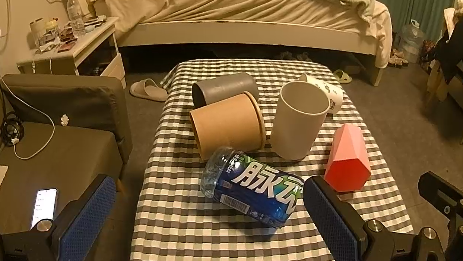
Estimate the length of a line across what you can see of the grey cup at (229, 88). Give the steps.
True size ≈ 11.2 cm
Opposite edges: (192, 93), (257, 86)
Size in pixels = sqrt((257 - 192)^2 + (93 - 86)^2) = 65 px
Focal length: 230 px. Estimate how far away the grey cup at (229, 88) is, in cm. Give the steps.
Distance = focal length * true size / size in pixels = 230 * 11.2 / 65 = 39.6 cm
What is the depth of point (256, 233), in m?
0.245
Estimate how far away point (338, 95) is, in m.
0.373
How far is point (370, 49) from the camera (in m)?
1.211
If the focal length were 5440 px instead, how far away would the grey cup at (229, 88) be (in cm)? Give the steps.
Distance = focal length * true size / size in pixels = 5440 * 11.2 / 65 = 937.4 cm
